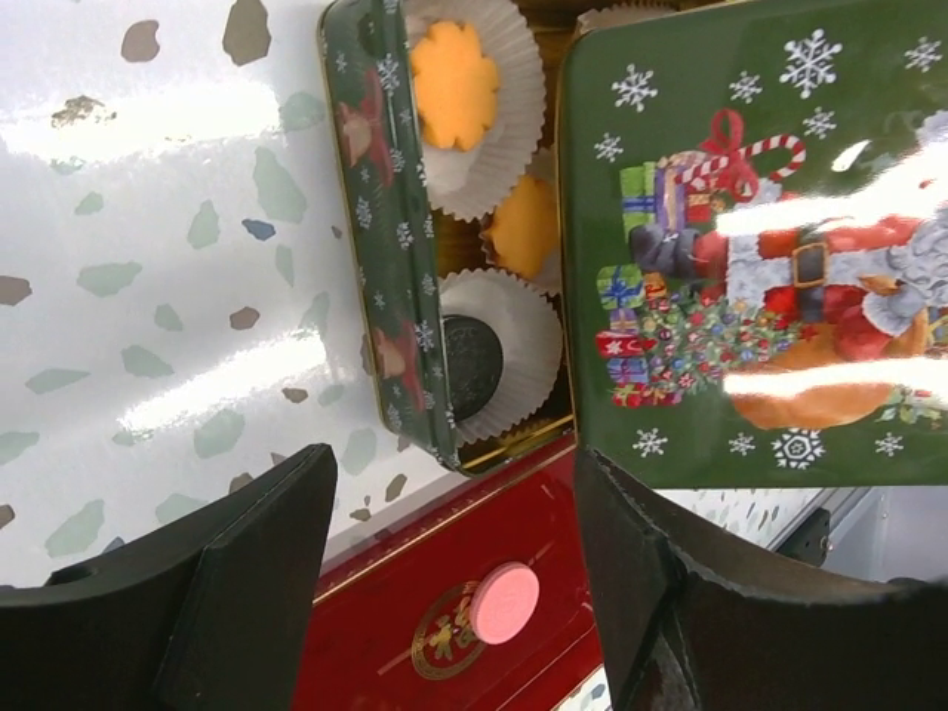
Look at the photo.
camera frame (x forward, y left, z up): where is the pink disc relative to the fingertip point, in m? [0.160, -0.022, -0.100]
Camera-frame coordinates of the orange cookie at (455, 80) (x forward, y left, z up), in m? [0.210, 0.010, 0.102]
